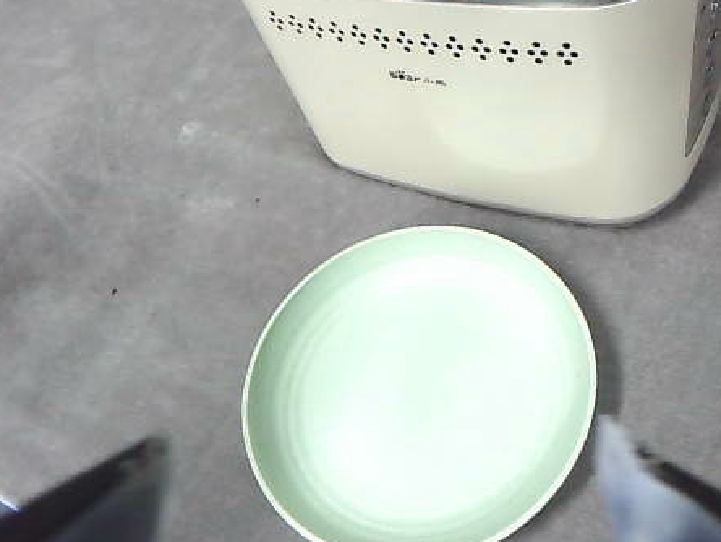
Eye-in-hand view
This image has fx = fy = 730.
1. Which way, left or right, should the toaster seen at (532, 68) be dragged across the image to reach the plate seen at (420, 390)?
left
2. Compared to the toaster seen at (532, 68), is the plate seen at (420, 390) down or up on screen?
down
